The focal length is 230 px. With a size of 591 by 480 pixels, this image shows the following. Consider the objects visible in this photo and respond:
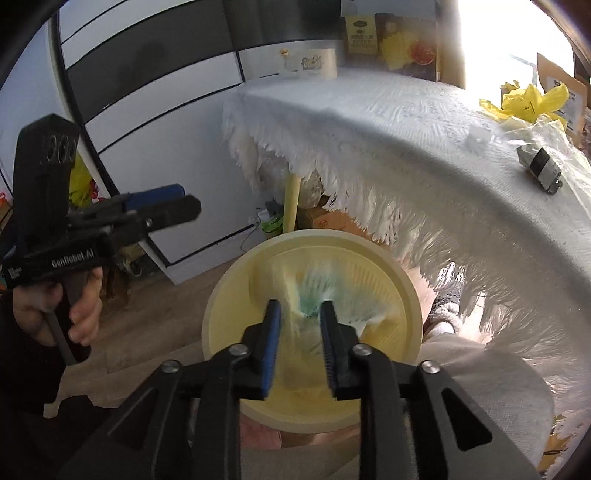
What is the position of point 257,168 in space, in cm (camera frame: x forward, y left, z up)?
(75.9, 14.4, 27.8)

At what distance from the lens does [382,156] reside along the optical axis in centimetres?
17.6

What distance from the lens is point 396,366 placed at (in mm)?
70

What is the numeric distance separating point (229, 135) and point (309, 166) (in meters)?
0.464

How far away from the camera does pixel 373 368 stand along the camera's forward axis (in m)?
0.066

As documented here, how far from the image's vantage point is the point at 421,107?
22.5 centimetres

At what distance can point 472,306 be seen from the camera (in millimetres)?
142

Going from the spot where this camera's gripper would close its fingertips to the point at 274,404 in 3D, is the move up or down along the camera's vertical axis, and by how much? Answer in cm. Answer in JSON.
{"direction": "down", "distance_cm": 11.4}

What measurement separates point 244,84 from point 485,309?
0.760 meters

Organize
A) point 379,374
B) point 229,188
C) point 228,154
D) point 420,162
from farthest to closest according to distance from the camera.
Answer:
point 229,188 → point 228,154 → point 420,162 → point 379,374

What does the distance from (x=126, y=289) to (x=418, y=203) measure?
1411mm

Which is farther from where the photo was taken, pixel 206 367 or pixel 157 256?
pixel 157 256

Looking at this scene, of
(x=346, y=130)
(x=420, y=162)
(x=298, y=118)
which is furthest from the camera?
(x=298, y=118)

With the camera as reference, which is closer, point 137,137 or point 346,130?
point 346,130

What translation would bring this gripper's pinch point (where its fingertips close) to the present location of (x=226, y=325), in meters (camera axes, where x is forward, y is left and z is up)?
(0.119, 0.087, -0.057)

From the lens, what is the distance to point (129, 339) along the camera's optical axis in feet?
2.748

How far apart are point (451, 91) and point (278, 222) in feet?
2.325

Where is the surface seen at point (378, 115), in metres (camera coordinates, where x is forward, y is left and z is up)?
(0.200, -0.085, 0.139)

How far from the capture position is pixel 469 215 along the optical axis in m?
0.121

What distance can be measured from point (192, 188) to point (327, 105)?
2.262 feet

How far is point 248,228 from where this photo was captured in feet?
3.345

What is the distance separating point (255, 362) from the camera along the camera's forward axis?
0.073 m

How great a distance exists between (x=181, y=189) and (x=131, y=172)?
66.9 centimetres

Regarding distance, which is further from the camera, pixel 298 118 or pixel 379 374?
pixel 298 118

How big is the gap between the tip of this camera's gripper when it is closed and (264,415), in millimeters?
122

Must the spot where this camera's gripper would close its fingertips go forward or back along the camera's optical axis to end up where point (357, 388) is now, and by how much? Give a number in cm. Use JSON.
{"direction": "back", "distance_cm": 6.5}

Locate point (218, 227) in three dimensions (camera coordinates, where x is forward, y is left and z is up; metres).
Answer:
(0.948, 0.350, 0.086)
